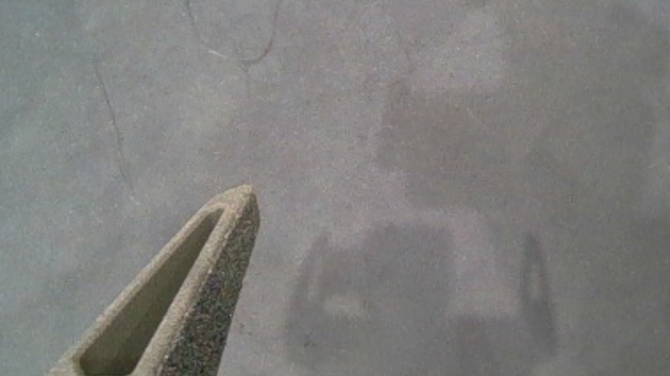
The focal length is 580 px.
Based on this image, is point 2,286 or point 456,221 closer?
point 456,221

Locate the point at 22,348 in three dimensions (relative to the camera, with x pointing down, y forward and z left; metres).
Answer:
(0.077, 0.292, 0.147)

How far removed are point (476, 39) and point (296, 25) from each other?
0.09m

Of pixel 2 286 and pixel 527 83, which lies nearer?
pixel 527 83

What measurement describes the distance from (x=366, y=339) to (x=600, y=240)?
12.4cm

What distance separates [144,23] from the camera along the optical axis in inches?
11.51

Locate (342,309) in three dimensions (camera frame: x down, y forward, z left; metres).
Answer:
(0.059, 0.276, -0.004)

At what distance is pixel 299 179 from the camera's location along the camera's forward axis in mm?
281

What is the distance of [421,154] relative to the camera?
27.6 cm

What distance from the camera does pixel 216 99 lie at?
28.7cm

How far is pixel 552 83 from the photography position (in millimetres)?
271

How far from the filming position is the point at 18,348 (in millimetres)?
292

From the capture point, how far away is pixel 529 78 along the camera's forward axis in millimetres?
272

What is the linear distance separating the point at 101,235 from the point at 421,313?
15.7 cm

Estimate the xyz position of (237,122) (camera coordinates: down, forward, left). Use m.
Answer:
(-0.031, 0.286, 0.045)

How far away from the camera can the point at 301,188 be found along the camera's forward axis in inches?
11.07

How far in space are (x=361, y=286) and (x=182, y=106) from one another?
0.12 m

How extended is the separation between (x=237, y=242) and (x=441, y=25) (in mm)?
198

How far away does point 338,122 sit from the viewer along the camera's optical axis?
0.921 feet

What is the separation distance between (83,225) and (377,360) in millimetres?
154
